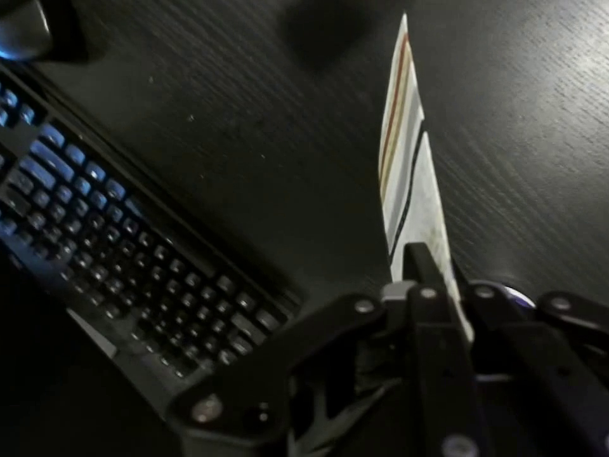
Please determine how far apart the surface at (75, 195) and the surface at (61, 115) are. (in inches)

2.9 inches

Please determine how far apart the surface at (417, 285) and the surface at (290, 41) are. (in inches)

12.5 inches

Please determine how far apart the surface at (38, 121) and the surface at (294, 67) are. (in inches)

9.8 inches

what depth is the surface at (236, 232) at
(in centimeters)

45.9 centimeters

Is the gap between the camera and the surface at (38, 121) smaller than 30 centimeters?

no

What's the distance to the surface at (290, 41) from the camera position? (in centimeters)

39.3 centimeters

